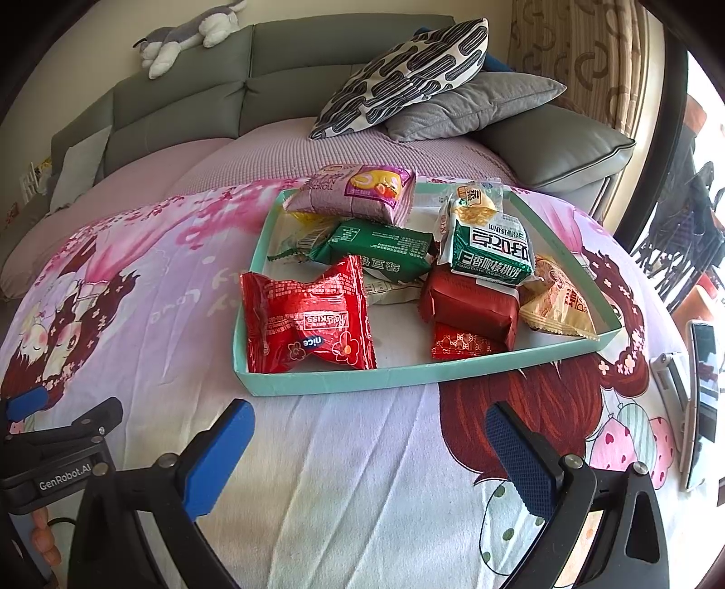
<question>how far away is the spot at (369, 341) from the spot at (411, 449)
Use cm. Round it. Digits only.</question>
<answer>7</answer>
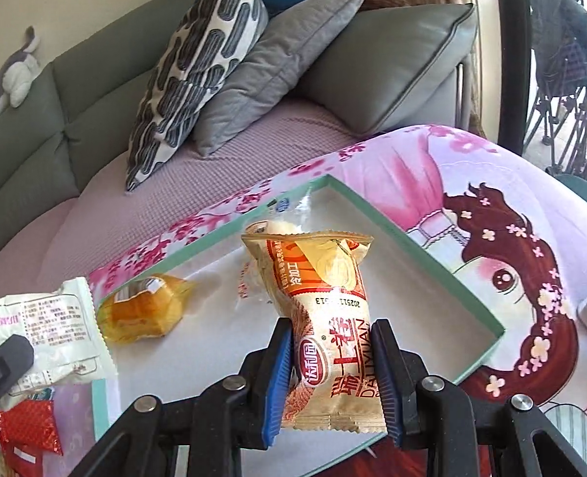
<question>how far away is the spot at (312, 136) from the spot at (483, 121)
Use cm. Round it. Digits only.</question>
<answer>60</answer>
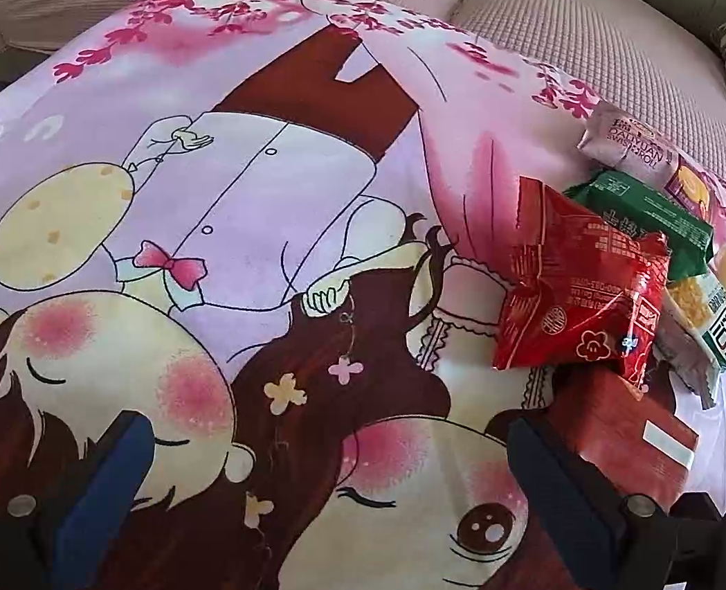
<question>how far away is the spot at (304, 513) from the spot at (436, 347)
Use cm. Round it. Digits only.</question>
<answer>7</answer>
